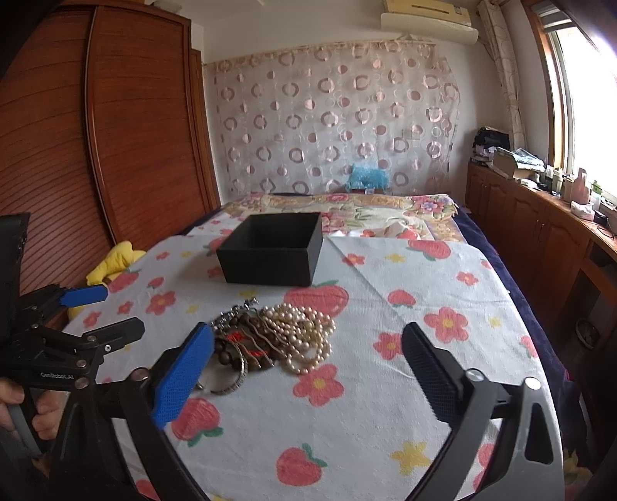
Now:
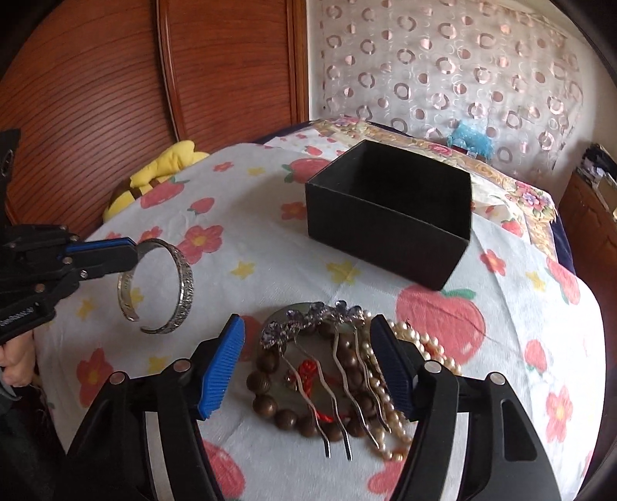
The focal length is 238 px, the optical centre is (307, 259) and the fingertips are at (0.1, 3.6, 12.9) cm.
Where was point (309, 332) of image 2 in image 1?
[235, 323]
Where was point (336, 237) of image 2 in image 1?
[241, 276]
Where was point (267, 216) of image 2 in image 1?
[200, 278]
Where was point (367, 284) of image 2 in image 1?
[265, 296]
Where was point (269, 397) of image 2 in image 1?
[223, 353]
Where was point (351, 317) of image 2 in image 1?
[253, 308]
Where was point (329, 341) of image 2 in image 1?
[246, 324]
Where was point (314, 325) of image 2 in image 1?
[236, 318]
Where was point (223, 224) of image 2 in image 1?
[174, 289]
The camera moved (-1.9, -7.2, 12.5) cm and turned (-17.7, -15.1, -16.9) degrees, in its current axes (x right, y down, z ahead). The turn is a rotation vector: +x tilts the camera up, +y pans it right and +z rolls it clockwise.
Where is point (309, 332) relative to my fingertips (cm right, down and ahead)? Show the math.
In image 1: (235, 323)
Lens distortion: small
With the camera's turn undone = (235, 323) rotated by (17.7, 15.1, 16.9) degrees = (296, 234)
Parallax in y = 234 - 332 = -98 px
Pixels from centre = 234 - 259 = -25 px
Depth = (focal length * move down - pixels from centre * move ahead) / parallax = (238 * (-7.2) - (-25) * 12.5) / (-98) = (-1713.6 - (-312.5)) / (-98) = -1401.1 / (-98) = 14.3 cm
Right of the camera = (x - centre x) * depth / focal length = (309 - 307) * 14.3 / 238 = 0.1 cm
Down from the camera = (y - centre y) * depth / focal length = (332 - 259) * 14.3 / 238 = 4.4 cm
Offset = (right, down, depth) - fingertips = (0.1, 4.4, 14.3) - (0.1, 3.6, 12.9) = (0.0, 0.8, 1.4) cm
Would the fingertips close on that exact spot? maybe
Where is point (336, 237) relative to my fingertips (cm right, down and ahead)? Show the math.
In image 1: (241, 276)
Lens distortion: small
With the camera's turn undone = (241, 276) rotated by (17.7, 15.1, 16.9) degrees = (313, 192)
Parallax in y = 192 - 237 = -45 px
Pixels from centre = 192 - 259 = -67 px
Depth = (focal length * move down - pixels from centre * move ahead) / parallax = (238 * (-7.2) - (-67) * 12.5) / (-45) = (-1713.6 - (-837.5)) / (-45) = -876.1 / (-45) = 19.5 cm
Right of the camera = (x - centre x) * depth / focal length = (336 - 307) * 19.5 / 238 = 2.4 cm
Down from the camera = (y - centre y) * depth / focal length = (237 - 259) * 19.5 / 238 = -1.8 cm
Offset = (right, down, depth) - fingertips = (2.4, -1.8, 19.5) - (0.1, 3.6, 12.9) = (2.3, -5.4, 6.6) cm
Would the fingertips close on that exact spot? no
